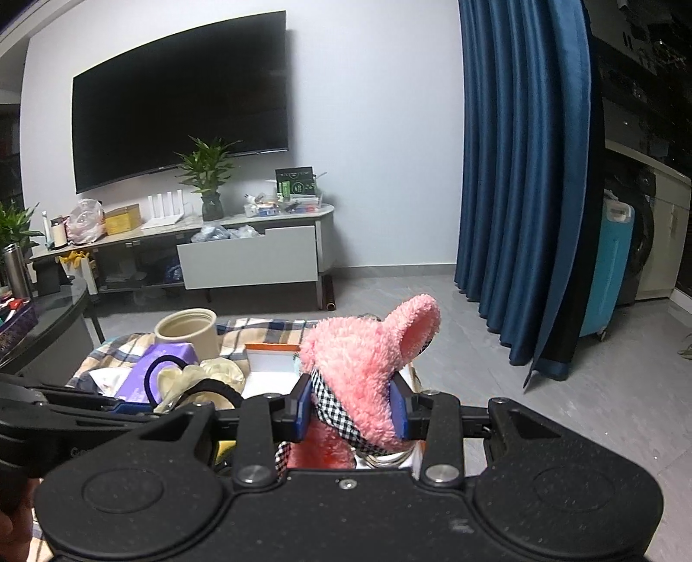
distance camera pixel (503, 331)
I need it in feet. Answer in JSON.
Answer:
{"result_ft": 3.7}
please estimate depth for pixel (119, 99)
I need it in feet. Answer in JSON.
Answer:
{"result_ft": 3.9}
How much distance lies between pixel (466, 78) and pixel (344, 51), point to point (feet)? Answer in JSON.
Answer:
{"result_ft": 2.0}
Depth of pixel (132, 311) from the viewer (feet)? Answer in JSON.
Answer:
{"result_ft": 4.8}
